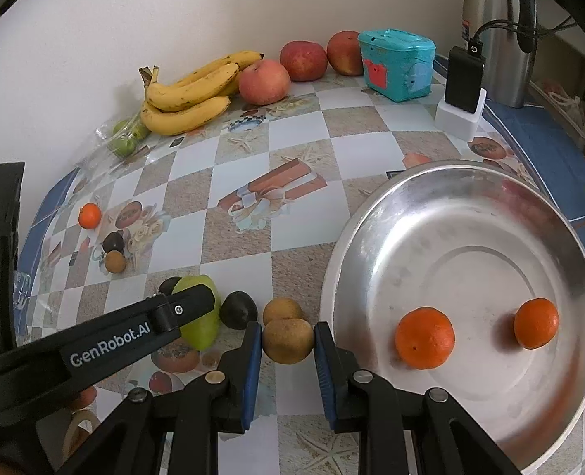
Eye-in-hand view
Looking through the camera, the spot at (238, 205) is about 0.234 meters away.
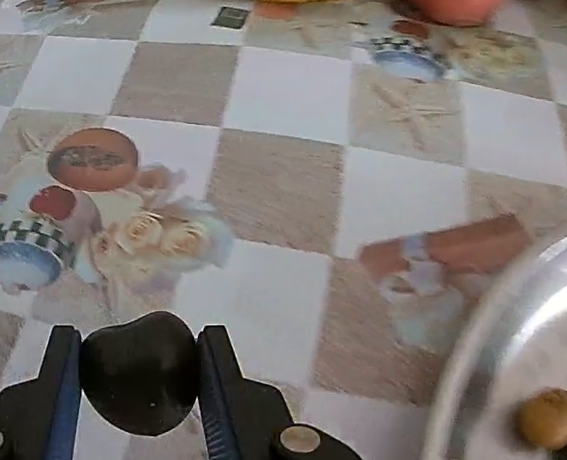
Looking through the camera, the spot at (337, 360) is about 0.221 meters away.
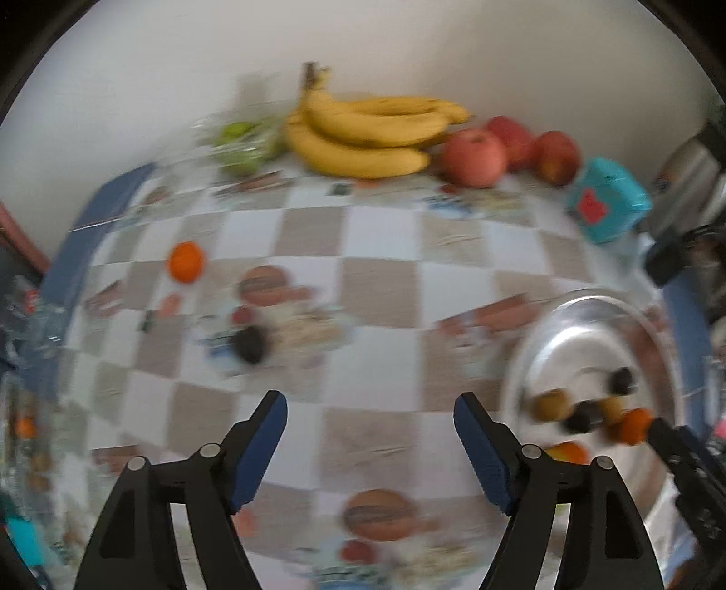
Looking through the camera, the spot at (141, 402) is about 0.182 meters away.
